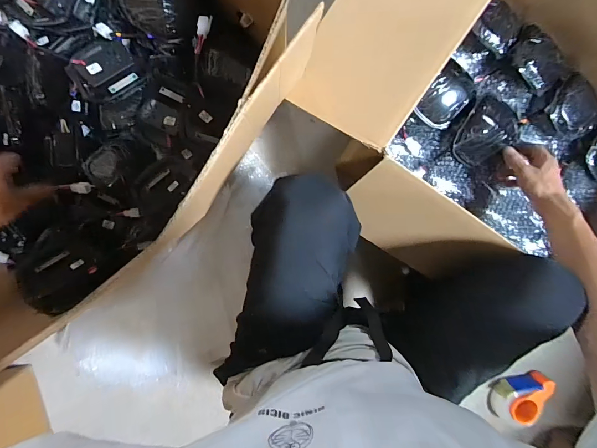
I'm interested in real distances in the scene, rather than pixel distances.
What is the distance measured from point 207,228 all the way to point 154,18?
1.369ft

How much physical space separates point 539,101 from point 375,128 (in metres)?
0.440

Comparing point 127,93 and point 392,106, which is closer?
point 392,106

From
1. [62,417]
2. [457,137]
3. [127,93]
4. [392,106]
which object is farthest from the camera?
[62,417]

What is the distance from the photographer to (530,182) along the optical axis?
1.822ft

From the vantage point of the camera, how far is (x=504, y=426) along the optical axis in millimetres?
947

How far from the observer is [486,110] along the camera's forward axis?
598mm

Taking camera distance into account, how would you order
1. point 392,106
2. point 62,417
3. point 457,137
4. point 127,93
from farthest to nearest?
point 62,417 > point 457,137 > point 127,93 > point 392,106

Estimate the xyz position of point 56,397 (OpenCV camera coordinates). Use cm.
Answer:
(-67.4, 48.4, 88.7)

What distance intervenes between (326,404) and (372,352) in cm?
18.7

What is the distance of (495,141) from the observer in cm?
61.2

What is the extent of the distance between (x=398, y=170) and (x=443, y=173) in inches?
9.28

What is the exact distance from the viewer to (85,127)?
66.2cm

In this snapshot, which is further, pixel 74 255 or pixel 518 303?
pixel 74 255

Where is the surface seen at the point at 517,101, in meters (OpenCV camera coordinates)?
(0.443, -0.248, 0.644)

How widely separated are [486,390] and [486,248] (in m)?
0.679

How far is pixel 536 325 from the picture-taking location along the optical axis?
48.4cm

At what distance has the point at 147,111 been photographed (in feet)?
1.983

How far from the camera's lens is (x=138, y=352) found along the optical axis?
2.618 feet

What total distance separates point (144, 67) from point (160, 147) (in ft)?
0.494

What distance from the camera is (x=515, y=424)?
927 millimetres

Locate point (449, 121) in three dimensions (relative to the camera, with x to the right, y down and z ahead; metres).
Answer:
(0.300, -0.203, 0.631)

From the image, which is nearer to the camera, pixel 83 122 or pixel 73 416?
pixel 83 122
